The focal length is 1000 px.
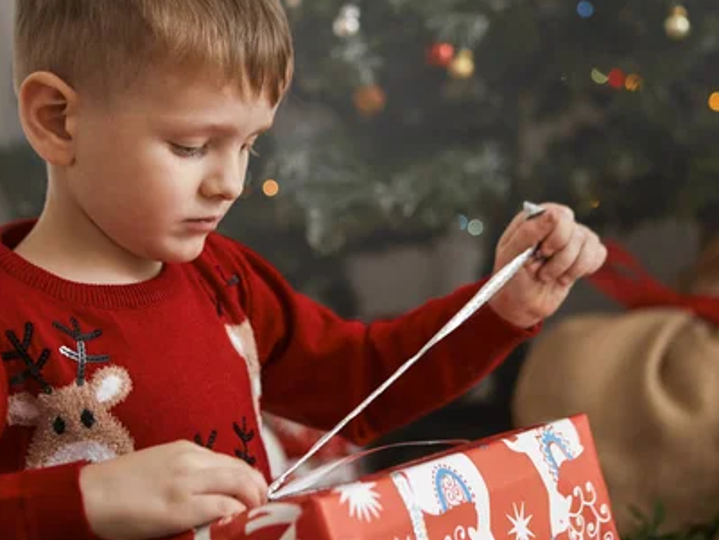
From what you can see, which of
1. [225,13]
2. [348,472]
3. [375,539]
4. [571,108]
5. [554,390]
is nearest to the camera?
[375,539]

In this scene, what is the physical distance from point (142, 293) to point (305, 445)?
0.69 meters

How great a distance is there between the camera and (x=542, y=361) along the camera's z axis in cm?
152

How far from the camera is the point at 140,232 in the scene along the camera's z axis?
68 centimetres

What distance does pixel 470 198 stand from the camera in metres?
1.58

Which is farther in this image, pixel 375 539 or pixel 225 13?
pixel 225 13

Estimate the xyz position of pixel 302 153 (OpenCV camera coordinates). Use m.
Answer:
(-0.09, -0.18, 1.54)

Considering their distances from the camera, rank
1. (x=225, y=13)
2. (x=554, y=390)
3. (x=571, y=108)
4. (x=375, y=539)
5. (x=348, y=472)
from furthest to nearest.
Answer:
(x=571, y=108) → (x=554, y=390) → (x=348, y=472) → (x=225, y=13) → (x=375, y=539)

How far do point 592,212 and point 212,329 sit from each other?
1.04m

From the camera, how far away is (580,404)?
1.44 m

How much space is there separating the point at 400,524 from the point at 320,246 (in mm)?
1019

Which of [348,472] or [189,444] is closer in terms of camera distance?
[189,444]

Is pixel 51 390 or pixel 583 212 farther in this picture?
pixel 583 212

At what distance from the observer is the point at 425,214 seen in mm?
1594

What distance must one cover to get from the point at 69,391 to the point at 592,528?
358mm

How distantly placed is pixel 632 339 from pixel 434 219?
1.19 ft

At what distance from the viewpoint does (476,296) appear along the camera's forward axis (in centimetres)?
76

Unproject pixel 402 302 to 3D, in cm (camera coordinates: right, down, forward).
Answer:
(9, 7, 209)

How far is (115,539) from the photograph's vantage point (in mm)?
555

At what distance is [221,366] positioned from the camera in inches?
29.1

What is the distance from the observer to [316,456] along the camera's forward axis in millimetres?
1315

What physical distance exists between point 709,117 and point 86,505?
1.29 meters

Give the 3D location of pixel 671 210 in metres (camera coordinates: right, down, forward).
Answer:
(0.52, -0.10, 1.66)
